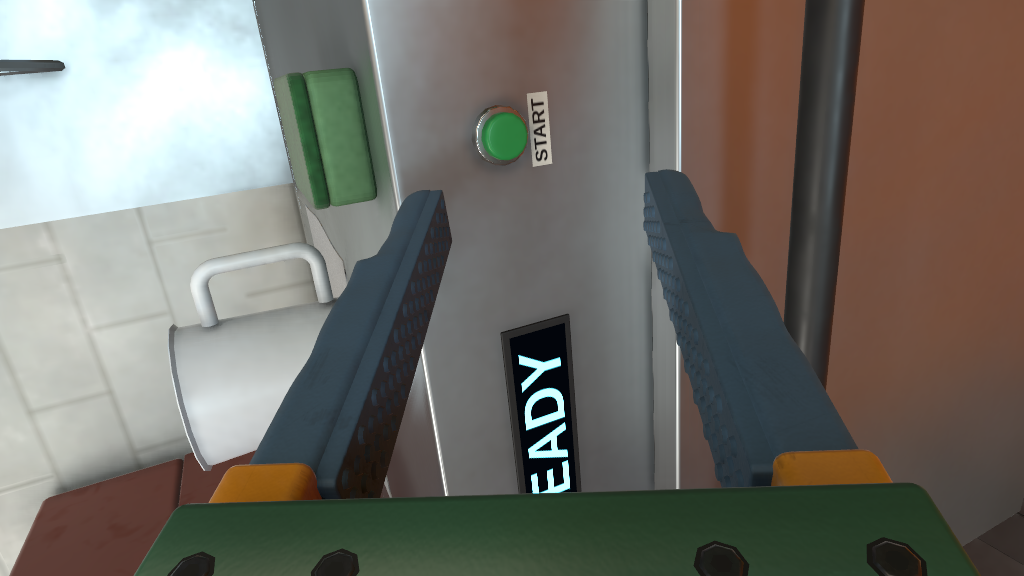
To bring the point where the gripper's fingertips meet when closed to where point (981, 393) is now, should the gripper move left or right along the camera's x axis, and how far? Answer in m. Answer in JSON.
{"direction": "right", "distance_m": 0.388}

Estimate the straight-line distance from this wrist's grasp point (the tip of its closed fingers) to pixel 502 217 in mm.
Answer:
132

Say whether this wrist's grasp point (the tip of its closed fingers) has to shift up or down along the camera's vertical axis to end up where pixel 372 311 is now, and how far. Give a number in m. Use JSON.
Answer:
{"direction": "down", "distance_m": 0.027}

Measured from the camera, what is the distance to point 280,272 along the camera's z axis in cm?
88.8

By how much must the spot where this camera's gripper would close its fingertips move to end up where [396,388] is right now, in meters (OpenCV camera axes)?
(-0.031, 0.041, -0.055)

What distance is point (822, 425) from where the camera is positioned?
7.9 cm

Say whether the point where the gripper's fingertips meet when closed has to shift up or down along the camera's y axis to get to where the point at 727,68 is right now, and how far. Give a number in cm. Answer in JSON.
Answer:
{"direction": "up", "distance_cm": 8.8}

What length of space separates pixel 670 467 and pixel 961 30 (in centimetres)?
32.3

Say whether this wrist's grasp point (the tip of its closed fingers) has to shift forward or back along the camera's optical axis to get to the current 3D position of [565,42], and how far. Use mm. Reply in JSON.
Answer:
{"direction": "forward", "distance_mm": 119}

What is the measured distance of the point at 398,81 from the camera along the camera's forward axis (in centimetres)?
25.8

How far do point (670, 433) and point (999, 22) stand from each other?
0.334 meters

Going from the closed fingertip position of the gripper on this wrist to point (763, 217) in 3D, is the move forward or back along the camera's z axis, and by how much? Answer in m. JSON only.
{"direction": "forward", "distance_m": 0.169}

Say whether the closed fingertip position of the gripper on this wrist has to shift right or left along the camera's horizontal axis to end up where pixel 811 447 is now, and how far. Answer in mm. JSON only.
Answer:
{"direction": "right", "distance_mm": 29}

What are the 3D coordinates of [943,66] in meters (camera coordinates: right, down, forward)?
(0.266, -0.136, 0.364)

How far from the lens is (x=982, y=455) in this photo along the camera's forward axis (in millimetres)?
533

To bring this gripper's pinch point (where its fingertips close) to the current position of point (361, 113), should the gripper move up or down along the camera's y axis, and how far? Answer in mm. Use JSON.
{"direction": "up", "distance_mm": 62}

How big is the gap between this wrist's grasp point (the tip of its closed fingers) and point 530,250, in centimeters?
14.3

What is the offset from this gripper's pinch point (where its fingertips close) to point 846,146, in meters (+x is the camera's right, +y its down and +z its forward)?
(0.134, -0.038, 0.087)

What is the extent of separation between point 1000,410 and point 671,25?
0.491 meters

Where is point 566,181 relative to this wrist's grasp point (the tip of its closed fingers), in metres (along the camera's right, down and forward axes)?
(0.019, -0.033, 0.140)
